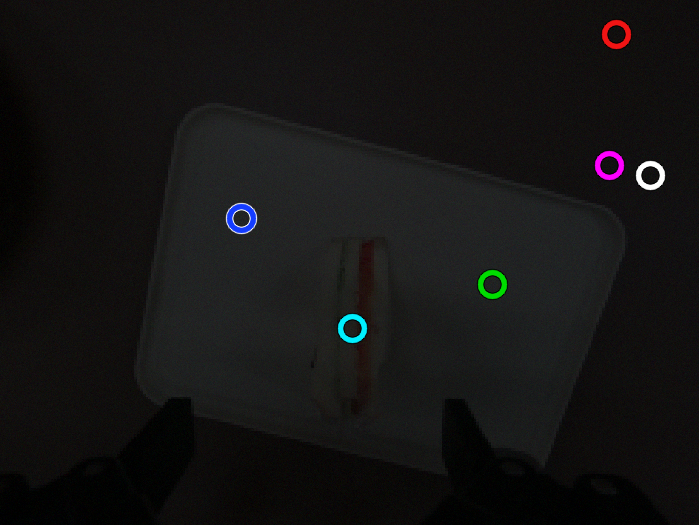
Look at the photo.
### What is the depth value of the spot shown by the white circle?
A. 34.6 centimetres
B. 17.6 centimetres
A. 34.6 centimetres

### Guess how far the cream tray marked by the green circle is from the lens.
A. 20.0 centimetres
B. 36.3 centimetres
B. 36.3 centimetres

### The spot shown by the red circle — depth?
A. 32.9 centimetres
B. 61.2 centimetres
A. 32.9 centimetres

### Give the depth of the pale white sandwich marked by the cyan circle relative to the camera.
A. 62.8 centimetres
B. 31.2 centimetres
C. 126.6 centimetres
B. 31.2 centimetres

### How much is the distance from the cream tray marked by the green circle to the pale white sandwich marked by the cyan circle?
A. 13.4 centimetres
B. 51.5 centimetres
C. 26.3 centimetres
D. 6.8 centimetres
A. 13.4 centimetres

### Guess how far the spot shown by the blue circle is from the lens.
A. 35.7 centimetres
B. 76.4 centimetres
A. 35.7 centimetres

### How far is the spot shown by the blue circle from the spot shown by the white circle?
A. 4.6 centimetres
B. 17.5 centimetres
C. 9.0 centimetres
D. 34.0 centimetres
D. 34.0 centimetres

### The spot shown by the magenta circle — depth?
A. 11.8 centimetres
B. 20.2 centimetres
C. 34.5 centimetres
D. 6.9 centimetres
C. 34.5 centimetres

